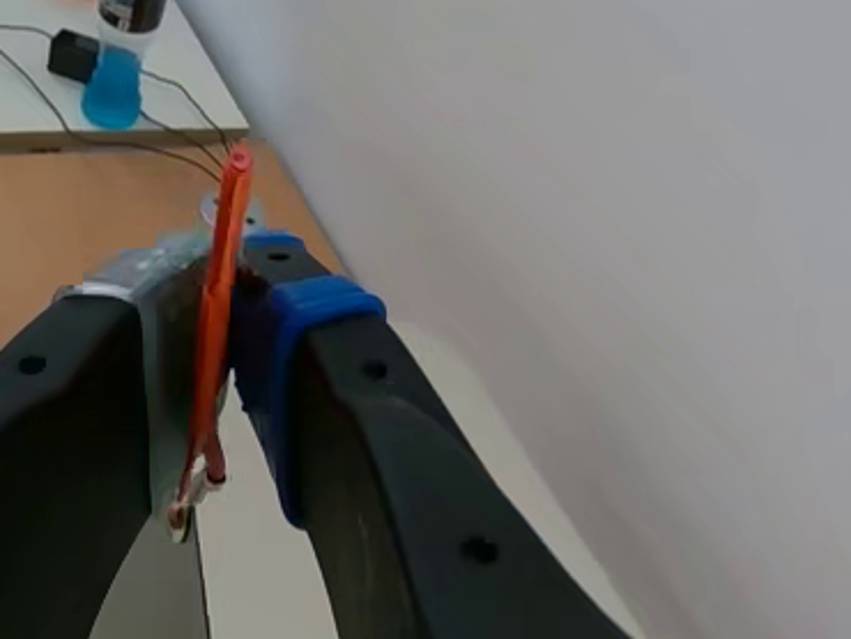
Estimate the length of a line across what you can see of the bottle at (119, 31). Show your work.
Actual size ≈ 5.9 cm
Endpoints: (100, 26), (153, 40)
Size in the image = √((153 - 100)² + (40 - 26)²) = 55 px
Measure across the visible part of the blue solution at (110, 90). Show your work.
Actual size ≈ 9.5 cm
Endpoints: (110, 44), (110, 127)
Size in the image = 127 - 44 = 83 px
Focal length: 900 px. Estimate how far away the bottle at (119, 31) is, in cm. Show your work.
Depth = focal length × actual size / size in the image = 900 × 5.9 / 55 = 96.5 cm
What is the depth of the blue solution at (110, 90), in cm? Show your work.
Depth = focal length × actual size / size in the image = 900 × 9.5 / 83 = 103.0 cm
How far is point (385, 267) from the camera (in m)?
0.96
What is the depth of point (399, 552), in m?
0.07
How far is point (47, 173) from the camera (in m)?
0.97
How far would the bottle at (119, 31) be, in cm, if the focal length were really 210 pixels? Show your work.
Depth = focal length × actual size / size in the image = 210 × 5.9 / 55 = 22.5 cm
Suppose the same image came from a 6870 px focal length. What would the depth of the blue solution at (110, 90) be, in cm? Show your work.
Depth = focal length × actual size / size in the image = 6870 × 9.5 / 83 = 786.3 cm
